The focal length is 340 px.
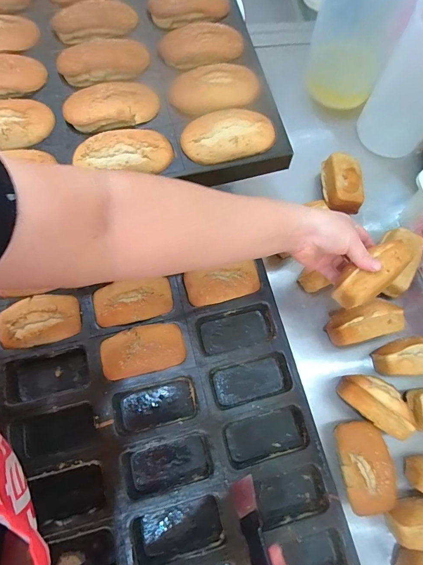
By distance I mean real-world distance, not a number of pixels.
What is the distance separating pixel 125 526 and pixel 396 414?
36.8 centimetres

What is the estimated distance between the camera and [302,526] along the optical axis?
1.288 feet

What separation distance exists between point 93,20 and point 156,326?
41.4cm

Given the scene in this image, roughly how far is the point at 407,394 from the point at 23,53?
69.1 centimetres

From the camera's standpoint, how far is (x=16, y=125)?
1.333 feet

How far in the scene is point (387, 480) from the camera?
397 millimetres

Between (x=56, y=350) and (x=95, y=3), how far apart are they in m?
0.468

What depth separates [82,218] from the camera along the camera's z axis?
9.90 inches

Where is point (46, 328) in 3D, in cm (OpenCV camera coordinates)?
(-22.0, 6.3, 45.5)

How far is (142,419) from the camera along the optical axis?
448 mm

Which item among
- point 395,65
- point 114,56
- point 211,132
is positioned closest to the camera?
point 211,132

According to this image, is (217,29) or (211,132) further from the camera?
(217,29)

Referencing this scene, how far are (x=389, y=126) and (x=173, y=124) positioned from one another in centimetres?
40.5

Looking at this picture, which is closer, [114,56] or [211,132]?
[211,132]

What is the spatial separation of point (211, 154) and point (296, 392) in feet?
1.050

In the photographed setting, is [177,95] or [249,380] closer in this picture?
[177,95]

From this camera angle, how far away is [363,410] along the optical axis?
431 mm

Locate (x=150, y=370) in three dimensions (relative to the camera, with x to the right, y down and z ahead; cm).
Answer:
(-8.0, 11.8, 44.2)

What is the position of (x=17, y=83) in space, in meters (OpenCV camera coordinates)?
(-0.240, -0.243, 0.439)

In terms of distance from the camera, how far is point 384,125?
0.600m

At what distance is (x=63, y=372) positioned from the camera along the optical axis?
0.486 m

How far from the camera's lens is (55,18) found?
0.481 m

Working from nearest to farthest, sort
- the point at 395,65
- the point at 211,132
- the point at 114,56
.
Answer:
the point at 211,132
the point at 114,56
the point at 395,65
